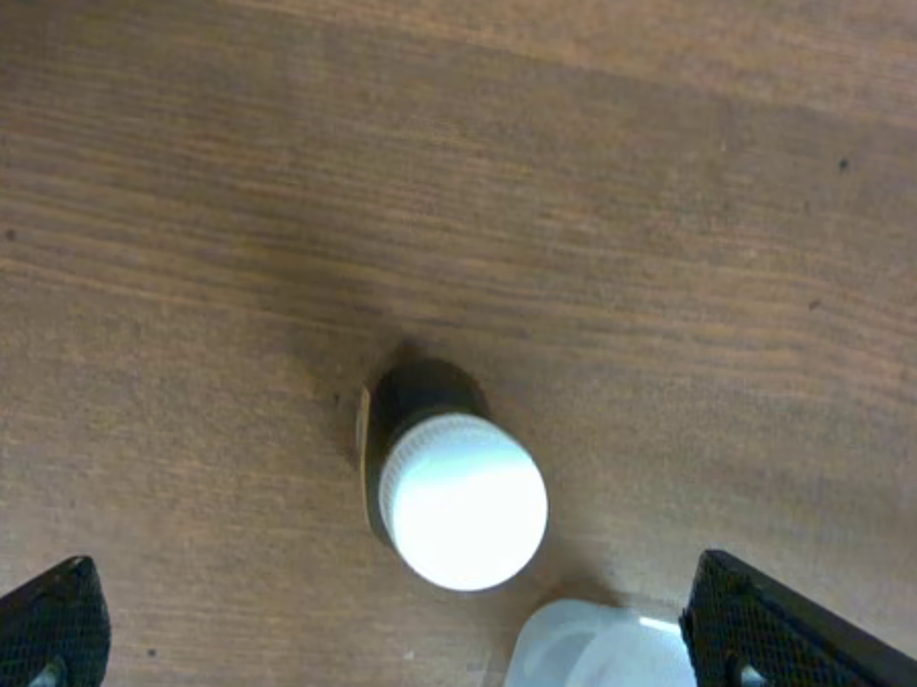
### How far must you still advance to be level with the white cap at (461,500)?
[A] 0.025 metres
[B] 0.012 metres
A

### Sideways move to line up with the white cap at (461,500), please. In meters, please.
right by 0.011 metres

